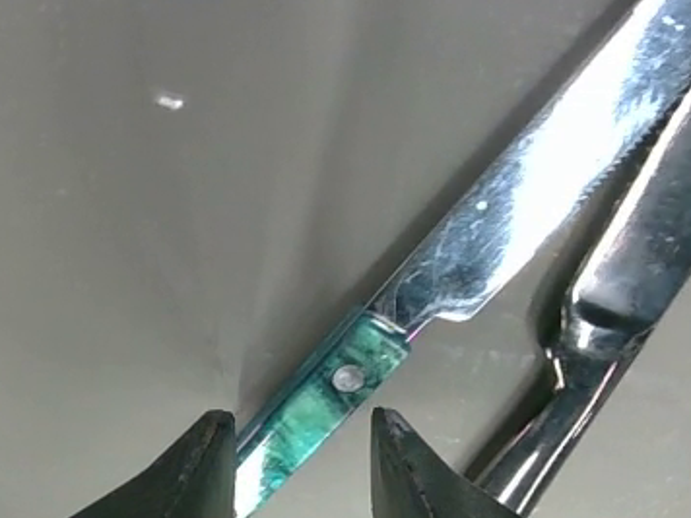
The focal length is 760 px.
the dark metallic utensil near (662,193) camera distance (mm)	133
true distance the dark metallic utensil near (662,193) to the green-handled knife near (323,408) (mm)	73
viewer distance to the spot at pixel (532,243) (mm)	137
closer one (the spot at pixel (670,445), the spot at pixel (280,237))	spot at pixel (280,237)
